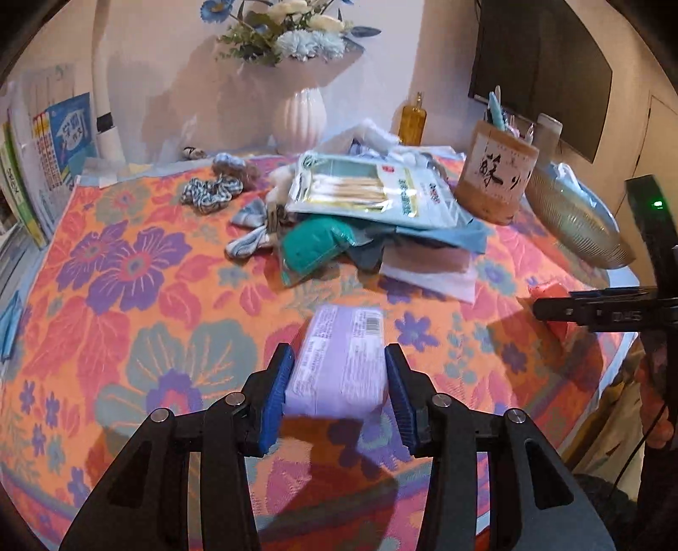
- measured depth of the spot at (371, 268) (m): 0.204
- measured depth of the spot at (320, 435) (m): 0.118
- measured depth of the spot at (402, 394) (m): 0.081
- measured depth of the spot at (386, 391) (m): 0.097
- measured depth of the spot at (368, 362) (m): 0.108
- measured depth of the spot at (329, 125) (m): 0.473
